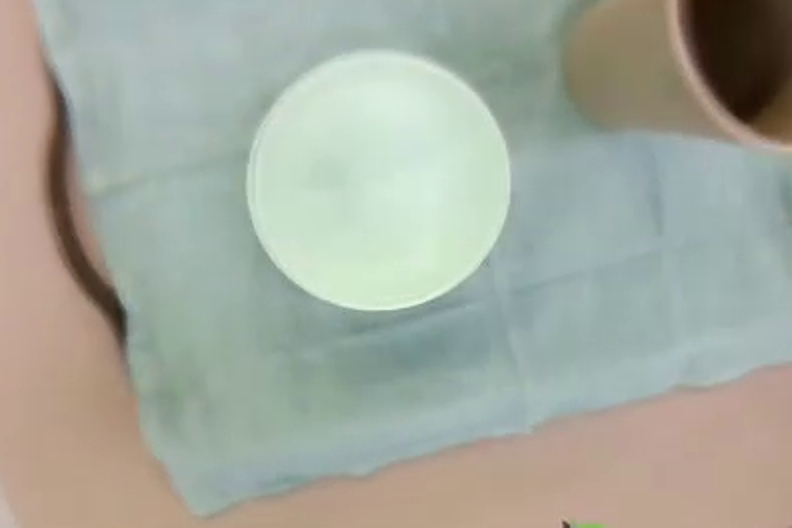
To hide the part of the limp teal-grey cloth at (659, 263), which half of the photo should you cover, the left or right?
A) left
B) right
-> B) right
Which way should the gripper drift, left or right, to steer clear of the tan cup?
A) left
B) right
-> A) left
